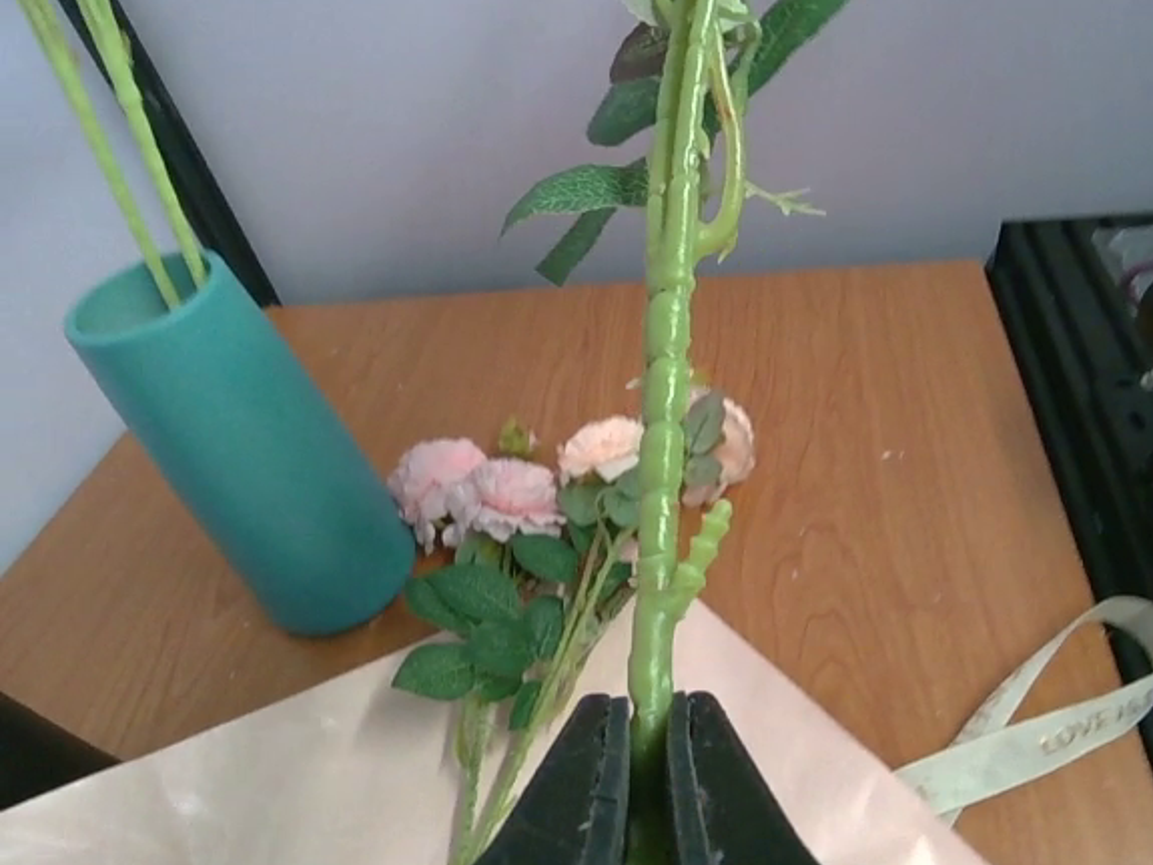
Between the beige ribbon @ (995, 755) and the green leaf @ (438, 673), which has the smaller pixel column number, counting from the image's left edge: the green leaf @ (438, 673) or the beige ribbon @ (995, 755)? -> the green leaf
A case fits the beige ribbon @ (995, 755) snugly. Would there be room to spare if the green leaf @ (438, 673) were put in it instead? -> yes
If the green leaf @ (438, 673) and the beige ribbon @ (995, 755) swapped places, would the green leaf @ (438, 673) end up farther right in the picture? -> yes
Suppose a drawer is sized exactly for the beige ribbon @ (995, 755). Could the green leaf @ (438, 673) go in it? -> yes
